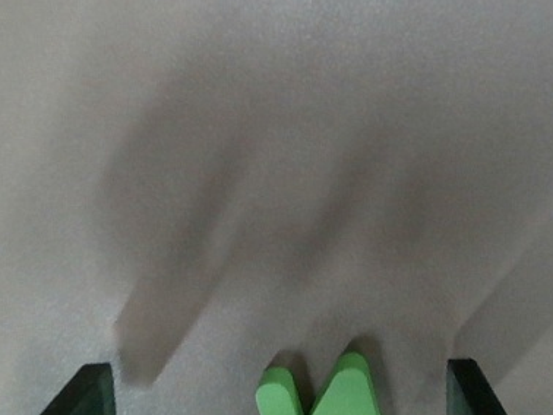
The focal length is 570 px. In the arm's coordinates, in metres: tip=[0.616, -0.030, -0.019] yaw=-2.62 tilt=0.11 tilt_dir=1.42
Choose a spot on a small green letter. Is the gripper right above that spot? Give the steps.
Small green letter: pixel (347, 406)
Spot straight below the gripper: (281, 370)
Error right in the picture ≈ 0.020 m
Error up in the picture ≈ 0.002 m
Picture right, in the arm's axes = (cos(yaw), sin(yaw)) = (cos(-2.62), sin(-2.62)) = (-0.867, -0.498)
Picture up, in the arm's axes = (-sin(yaw), cos(yaw)) = (0.498, -0.867)
Move = error right · picture right + error up · picture up = 0.020 · (-0.867, -0.498) + 0.002 · (0.498, -0.867) = (-0.016, -0.012) m
New position = tip + move = (0.616, -0.030) + (-0.016, -0.012) = (0.600, -0.042) m
Length of the move = √((-0.016)² + (-0.012)²) = 0.02000 m
Lined up (within 0.02 m)? 0.02000 ≥ 0.02, so no
